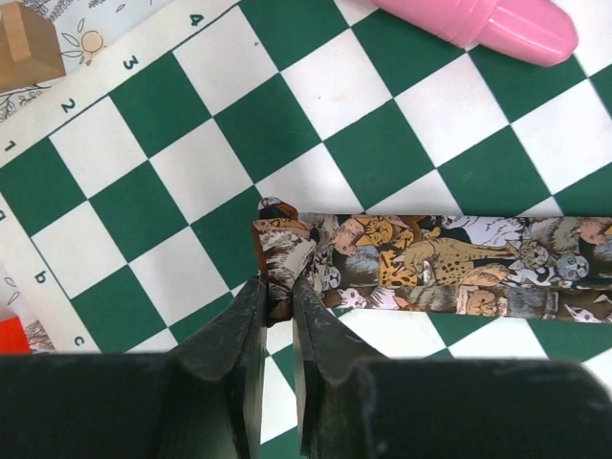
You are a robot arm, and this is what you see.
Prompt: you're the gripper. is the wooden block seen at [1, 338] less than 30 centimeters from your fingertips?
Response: Yes.

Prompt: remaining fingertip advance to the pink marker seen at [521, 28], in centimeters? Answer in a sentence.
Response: Depth-wise, along the approach, the pink marker seen at [521, 28] lies in front of the fingers by 7.9 centimeters.

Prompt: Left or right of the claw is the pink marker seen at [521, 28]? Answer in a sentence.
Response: To reach the pink marker seen at [521, 28], the hand has to go right.

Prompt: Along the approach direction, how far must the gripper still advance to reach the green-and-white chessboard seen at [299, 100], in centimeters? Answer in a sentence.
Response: The approach-axis offset between the TCP and the green-and-white chessboard seen at [299, 100] is 8.6 centimeters.

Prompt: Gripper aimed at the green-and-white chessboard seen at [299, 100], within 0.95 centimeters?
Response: No.

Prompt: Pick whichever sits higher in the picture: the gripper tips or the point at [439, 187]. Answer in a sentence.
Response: In the picture, the point at [439, 187] appears higher than the gripper tips.

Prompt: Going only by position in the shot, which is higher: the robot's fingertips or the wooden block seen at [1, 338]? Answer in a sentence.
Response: In the shot, the robot's fingertips appear higher than the wooden block seen at [1, 338].

